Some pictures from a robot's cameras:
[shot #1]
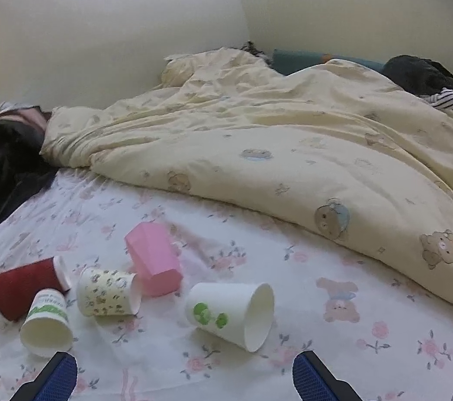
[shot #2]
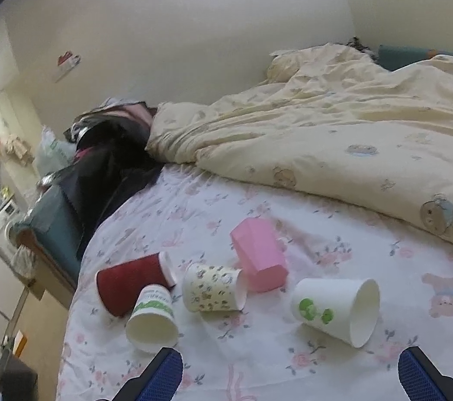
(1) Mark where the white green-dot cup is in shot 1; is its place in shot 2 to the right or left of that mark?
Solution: right
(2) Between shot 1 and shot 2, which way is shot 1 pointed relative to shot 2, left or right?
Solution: right
